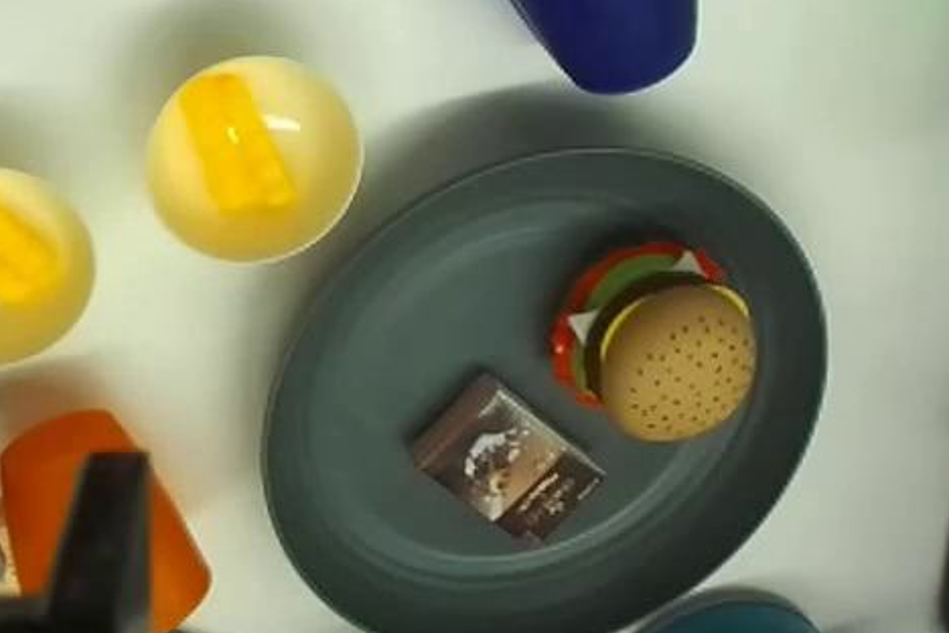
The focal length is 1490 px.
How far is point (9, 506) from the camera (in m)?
0.60
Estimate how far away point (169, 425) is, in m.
0.64
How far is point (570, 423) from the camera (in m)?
0.67
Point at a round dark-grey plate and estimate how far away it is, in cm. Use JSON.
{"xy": [436, 303], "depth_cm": 62.7}
